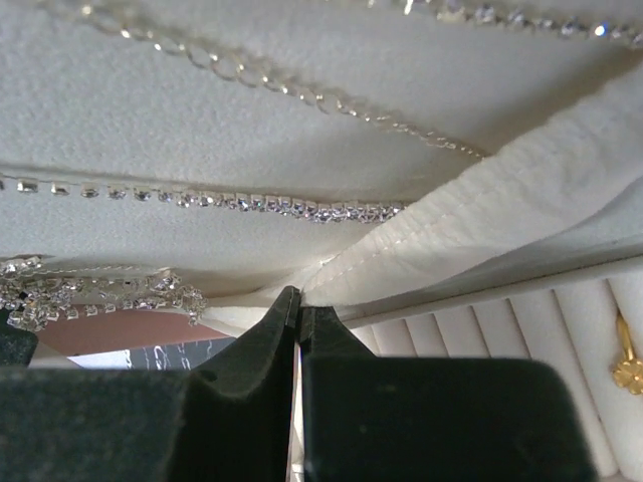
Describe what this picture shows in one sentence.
A close view from a dark gripper inside a pale, padded jewellery case, with sparkling chains along one soft surface and a gold piece of jewellery in a row of padded rolls.
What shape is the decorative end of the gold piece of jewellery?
Roughly like a flower
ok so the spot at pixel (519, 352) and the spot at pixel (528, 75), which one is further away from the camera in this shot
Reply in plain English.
The spot at pixel (519, 352), I'd say.
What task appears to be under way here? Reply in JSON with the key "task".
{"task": "handling jewellery in a padded jewellery case"}
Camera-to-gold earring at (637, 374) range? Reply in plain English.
Somewhere near 4.3 inches.
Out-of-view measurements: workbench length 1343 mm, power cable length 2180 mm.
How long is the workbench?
1343 mm
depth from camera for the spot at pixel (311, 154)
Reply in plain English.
That's 3.5 inches.
